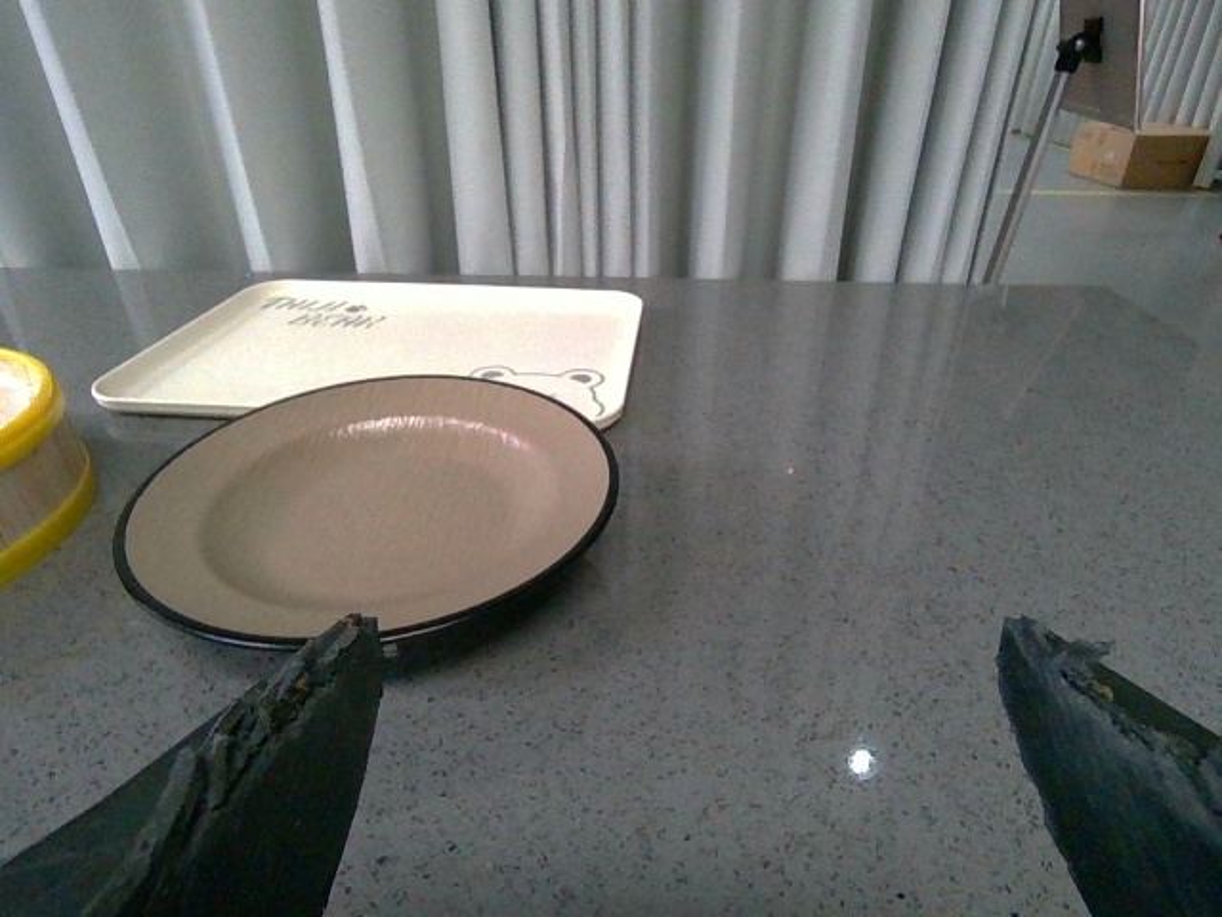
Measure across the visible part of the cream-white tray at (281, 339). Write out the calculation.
Actual span: about 37.2 cm
Edge pixels: (155, 345), (630, 358)
Apparent span = sqrt((630 - 155)^2 + (358 - 345)^2) = 475 px
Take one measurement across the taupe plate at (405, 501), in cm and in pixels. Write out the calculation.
Actual span: about 21.4 cm
Edge pixels: (119, 522), (614, 496)
Apparent span = sqrt((614 - 119)^2 + (522 - 496)^2) = 496 px
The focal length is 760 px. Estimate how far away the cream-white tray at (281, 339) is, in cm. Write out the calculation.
Depth = focal length * actual span / apparent span = 760 * 37.2 / 475 = 59.5 cm
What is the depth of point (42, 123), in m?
0.766
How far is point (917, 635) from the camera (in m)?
0.333
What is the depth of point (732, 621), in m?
0.341
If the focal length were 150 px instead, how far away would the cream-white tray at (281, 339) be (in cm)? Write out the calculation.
Depth = focal length * actual span / apparent span = 150 * 37.2 / 475 = 11.7 cm
